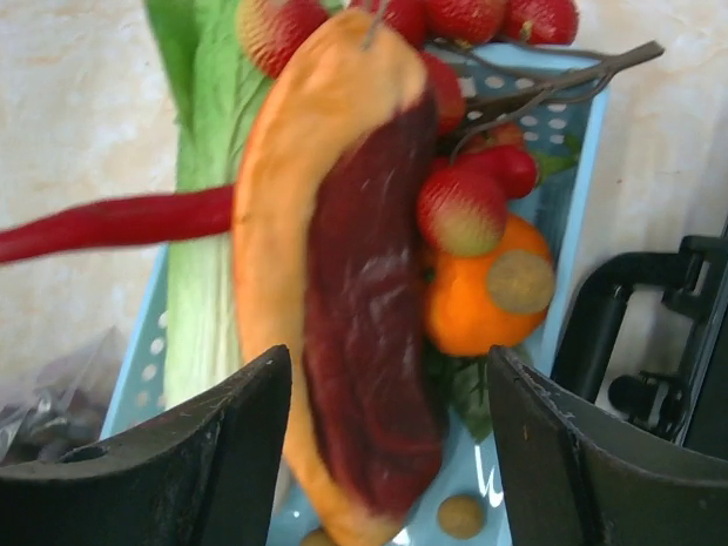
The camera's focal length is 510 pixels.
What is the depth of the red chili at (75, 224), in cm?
18.7
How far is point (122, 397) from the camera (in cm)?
26.3
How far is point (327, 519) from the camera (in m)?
0.260
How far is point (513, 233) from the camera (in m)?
0.222
